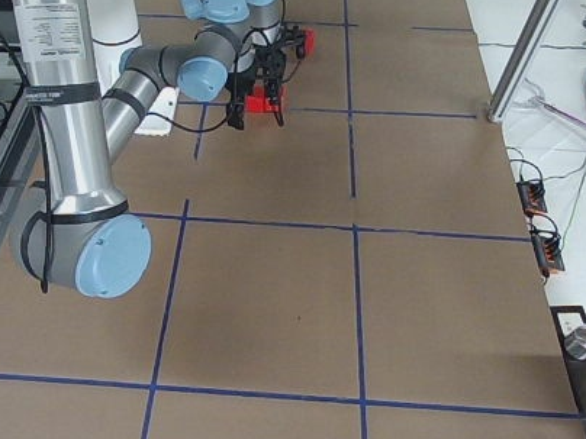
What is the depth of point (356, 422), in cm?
98.3
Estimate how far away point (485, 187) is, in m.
1.308
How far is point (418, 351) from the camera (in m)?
1.065
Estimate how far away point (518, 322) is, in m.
1.099
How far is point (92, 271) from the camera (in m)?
0.686
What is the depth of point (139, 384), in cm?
102.9
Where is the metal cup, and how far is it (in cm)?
(583, 341), 108.9 cm
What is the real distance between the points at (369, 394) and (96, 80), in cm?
73.1
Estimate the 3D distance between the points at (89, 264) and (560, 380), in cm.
90.6
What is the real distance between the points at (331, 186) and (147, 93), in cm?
54.3
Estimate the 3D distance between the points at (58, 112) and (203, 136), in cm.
77.0
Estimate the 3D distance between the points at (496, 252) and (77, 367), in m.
0.929
